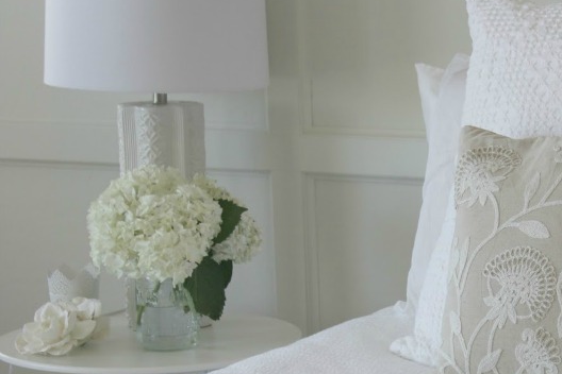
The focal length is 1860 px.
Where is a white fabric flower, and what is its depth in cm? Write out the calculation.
Pixel: (60, 327)
Edges: (16, 347), (101, 308)
Span in pixels = sqrt((101 - 16)**2 + (347 - 308)**2) = 94 px
Actual span ~ 14.0 cm
Depth = focal length * actual span / span in pixels = 1860 * 14.0 / 94 = 277.0 cm
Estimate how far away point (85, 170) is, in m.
3.289
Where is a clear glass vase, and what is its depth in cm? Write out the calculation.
Pixel: (165, 316)
Edges: (147, 279), (182, 350)
Span in pixels = sqrt((182 - 147)**2 + (350 - 279)**2) = 79 px
Actual span ~ 11.7 cm
Depth = focal length * actual span / span in pixels = 1860 * 11.7 / 79 = 275.5 cm
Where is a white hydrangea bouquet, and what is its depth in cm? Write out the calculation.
Pixel: (172, 232)
Edges: (89, 206), (251, 257)
Span in pixels = sqrt((251 - 89)**2 + (257 - 206)**2) = 170 px
Actual span ~ 24.5 cm
Depth = focal length * actual span / span in pixels = 1860 * 24.5 / 170 = 268.1 cm
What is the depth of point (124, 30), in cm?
276.9
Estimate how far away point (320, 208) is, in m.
3.086
